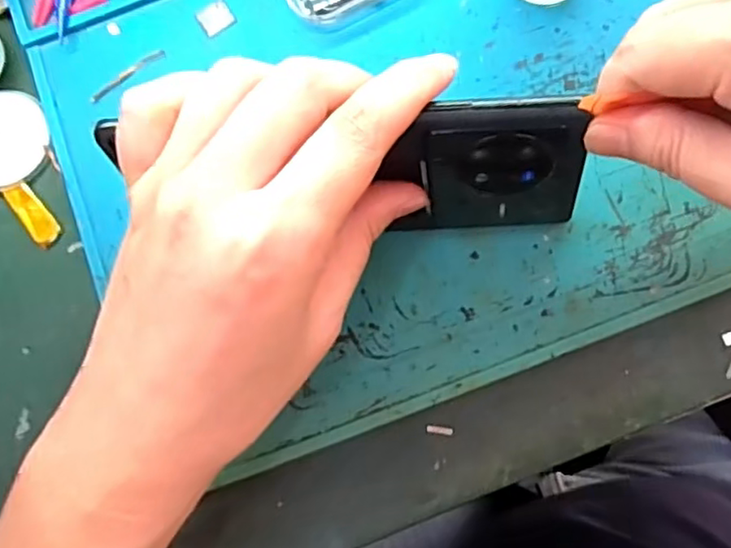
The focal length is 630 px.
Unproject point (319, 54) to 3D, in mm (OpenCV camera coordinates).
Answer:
(-19, -97, 268)

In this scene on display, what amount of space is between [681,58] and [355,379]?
0.574ft

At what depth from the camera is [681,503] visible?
37.4 centimetres

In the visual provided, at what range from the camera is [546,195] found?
229 mm

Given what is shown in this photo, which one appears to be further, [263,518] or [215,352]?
[263,518]

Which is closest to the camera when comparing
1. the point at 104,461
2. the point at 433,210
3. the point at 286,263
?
the point at 286,263

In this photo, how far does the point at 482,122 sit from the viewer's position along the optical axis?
0.197 metres

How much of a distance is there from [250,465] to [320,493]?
0.031 meters

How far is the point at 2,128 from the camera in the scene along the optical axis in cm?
28.3

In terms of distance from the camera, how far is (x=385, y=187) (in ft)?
0.716

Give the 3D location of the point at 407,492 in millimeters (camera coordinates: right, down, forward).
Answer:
(19, 85, 264)

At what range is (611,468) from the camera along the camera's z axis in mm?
520

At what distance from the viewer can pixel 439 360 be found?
10.27 inches

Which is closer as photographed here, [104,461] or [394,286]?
[104,461]

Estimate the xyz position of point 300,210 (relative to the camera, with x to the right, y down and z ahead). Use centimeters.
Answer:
(-1.7, -1.8, 17.1)

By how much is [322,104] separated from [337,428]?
13.9 cm

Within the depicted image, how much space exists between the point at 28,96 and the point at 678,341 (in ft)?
0.983

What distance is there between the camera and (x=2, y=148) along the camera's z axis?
28.4 cm

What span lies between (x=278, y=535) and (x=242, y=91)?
18.1 centimetres

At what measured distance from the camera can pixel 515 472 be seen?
25.6 cm

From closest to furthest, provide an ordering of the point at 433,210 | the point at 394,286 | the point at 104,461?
1. the point at 104,461
2. the point at 433,210
3. the point at 394,286

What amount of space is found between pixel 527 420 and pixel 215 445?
123 millimetres

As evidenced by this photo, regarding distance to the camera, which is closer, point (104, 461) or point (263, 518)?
point (104, 461)
